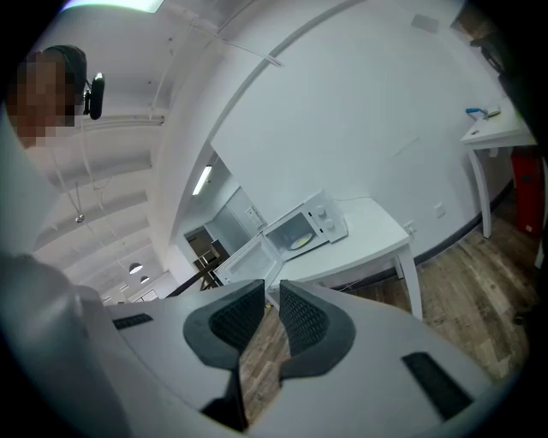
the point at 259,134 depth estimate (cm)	103
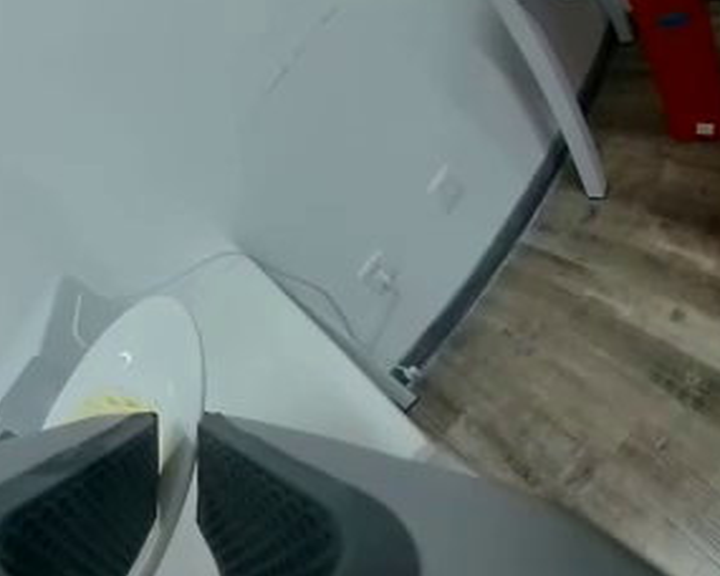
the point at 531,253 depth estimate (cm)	134
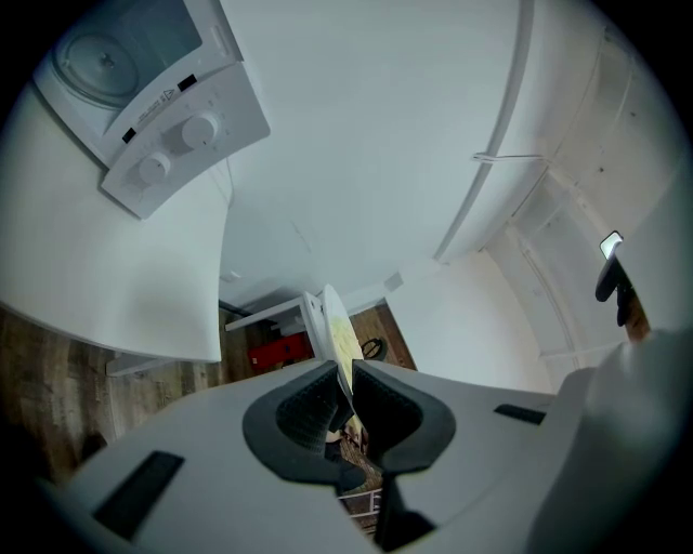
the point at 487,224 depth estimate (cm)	145
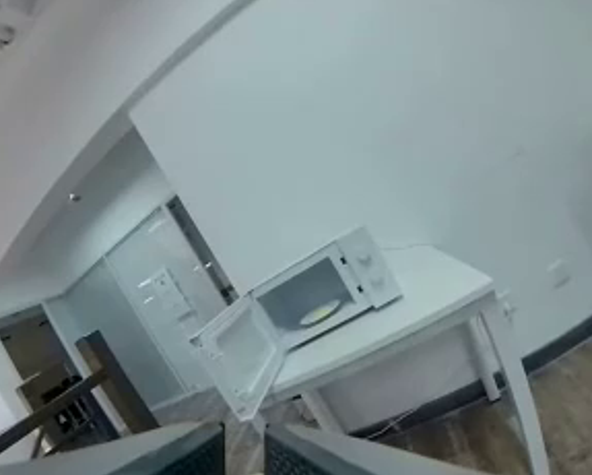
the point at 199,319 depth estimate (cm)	390
